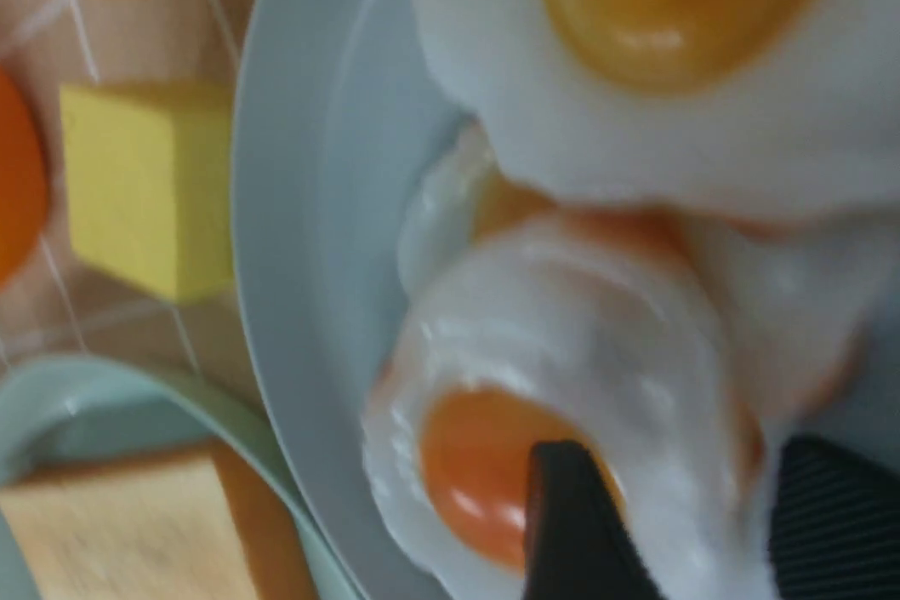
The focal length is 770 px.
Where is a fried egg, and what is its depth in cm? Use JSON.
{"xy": [557, 348], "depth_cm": 11.1}
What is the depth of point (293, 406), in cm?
16.2
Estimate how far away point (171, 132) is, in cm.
14.3
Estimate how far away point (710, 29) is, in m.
0.102
